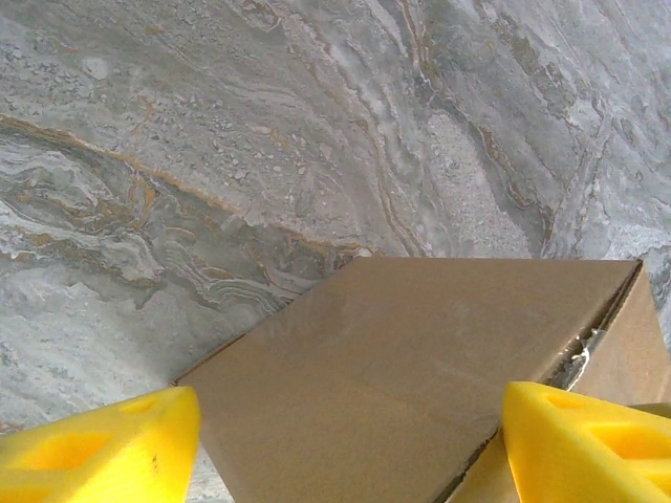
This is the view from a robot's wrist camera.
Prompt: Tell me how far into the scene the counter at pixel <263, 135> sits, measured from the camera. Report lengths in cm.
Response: 23.5 centimetres.

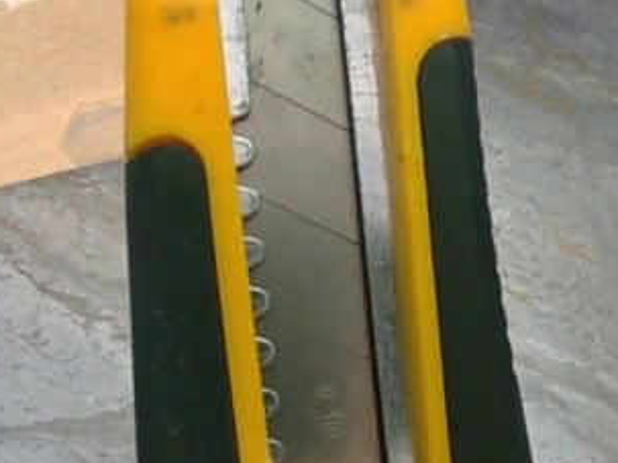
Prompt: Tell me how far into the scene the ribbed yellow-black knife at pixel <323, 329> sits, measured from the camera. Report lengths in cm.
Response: 7.8 centimetres.

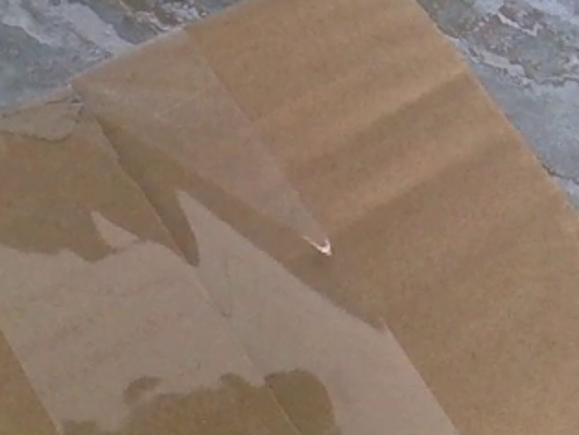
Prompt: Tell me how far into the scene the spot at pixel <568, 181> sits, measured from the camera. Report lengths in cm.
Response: 34.4 centimetres.

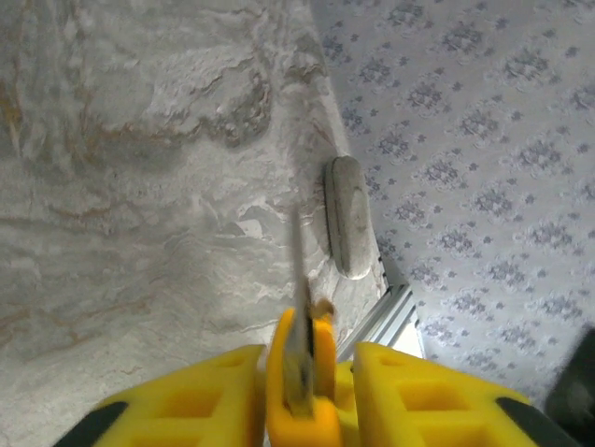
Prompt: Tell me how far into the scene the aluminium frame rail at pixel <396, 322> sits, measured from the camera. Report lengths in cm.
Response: 61.4 centimetres.

